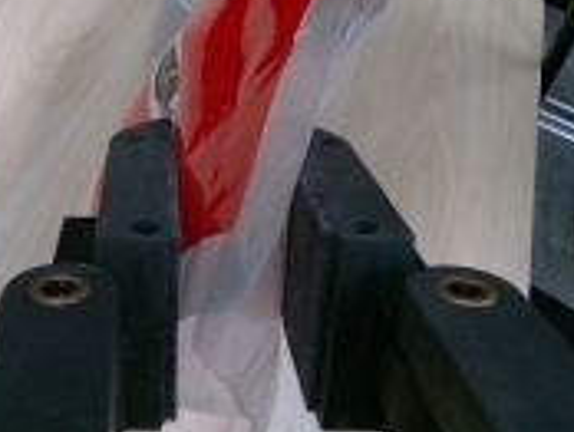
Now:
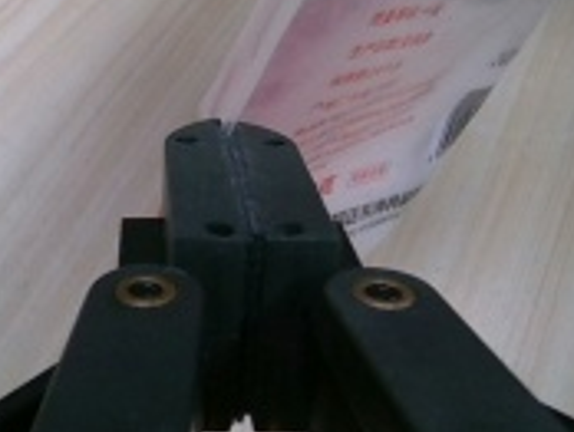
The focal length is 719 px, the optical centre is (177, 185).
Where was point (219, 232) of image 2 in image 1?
on the gripper
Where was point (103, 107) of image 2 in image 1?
out of view
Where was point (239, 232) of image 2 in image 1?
on the gripper
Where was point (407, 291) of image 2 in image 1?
on the gripper
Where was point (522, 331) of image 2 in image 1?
out of view
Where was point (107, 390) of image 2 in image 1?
on the gripper
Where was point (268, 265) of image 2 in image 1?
on the gripper
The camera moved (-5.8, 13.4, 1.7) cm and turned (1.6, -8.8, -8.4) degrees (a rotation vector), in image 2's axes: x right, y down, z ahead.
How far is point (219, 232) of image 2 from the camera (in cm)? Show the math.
In image 1: it moves with the camera, so can't triangulate
Depth by eye ≈ 8.7 cm
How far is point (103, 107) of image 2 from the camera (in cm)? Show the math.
In image 1: out of view, so can't triangulate
Depth by eye ≈ 22.5 cm
